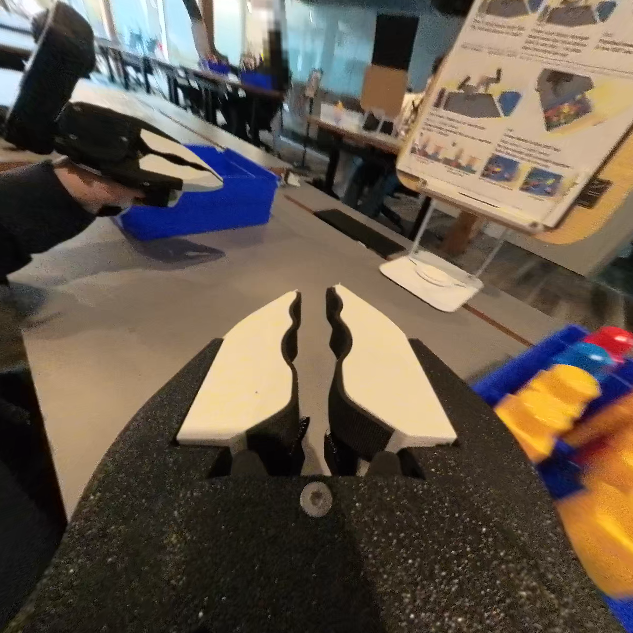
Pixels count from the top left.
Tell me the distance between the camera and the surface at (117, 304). 333 mm
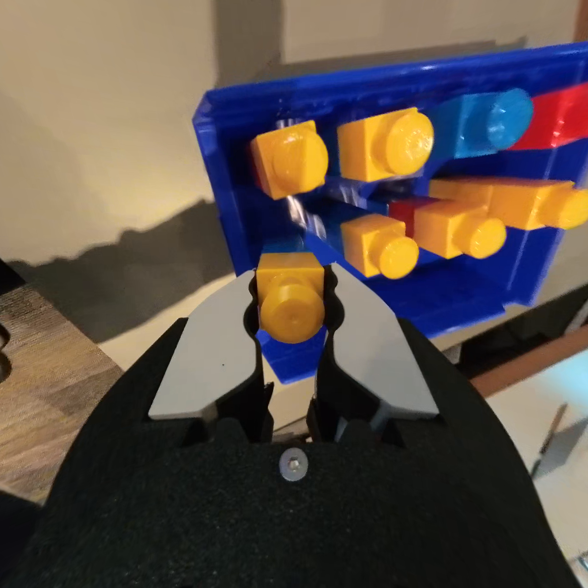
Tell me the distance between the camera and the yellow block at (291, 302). 96 mm
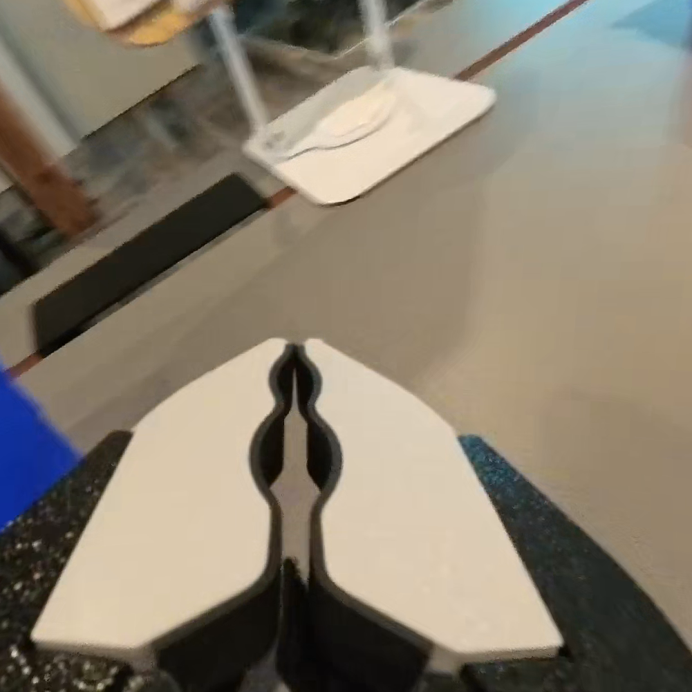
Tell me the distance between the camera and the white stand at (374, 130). 513 mm
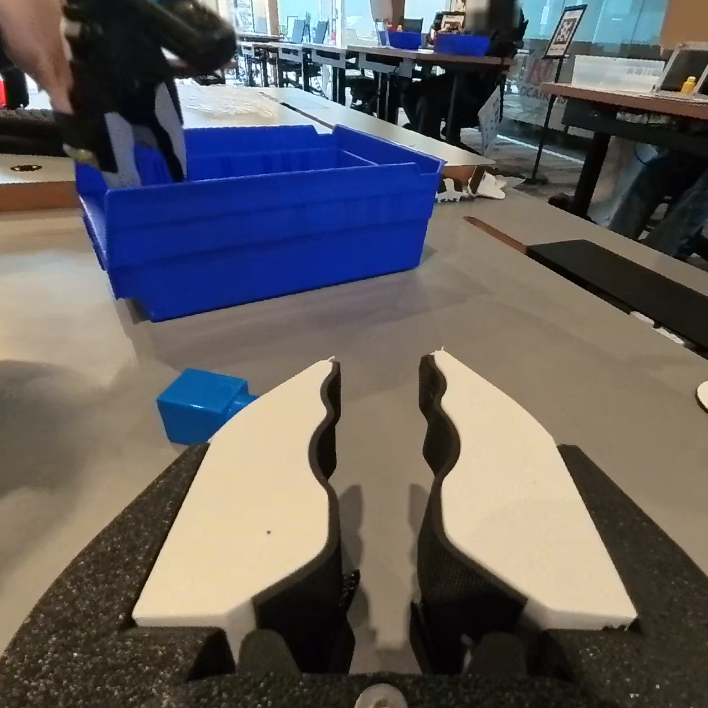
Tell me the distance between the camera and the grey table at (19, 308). 392 mm
